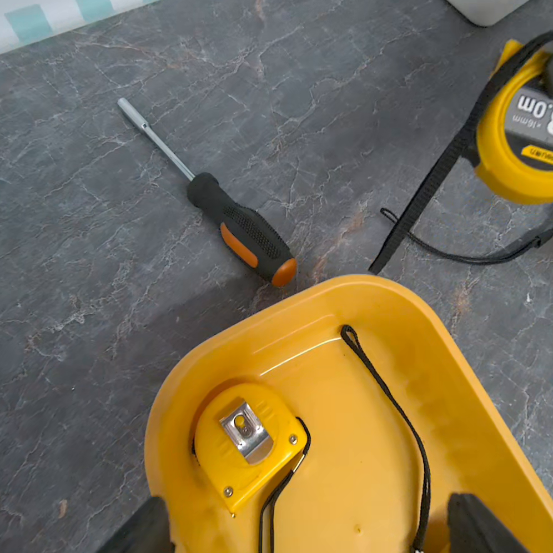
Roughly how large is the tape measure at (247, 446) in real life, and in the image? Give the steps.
Real span ≈ 5.3 cm
Edges: (209, 403), (274, 476)
Apparent span = sqrt((274 - 209)^2 + (476 - 403)^2) = 98 px
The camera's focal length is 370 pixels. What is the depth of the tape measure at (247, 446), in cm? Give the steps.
Depth = focal length * real span / apparent span = 370 * 5.3 / 98 = 20.0 cm
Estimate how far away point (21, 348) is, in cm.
23.9
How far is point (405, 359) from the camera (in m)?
0.242
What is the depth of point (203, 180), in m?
0.265
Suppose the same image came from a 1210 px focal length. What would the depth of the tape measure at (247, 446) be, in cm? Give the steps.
Depth = focal length * real span / apparent span = 1210 * 5.3 / 98 = 65.4 cm
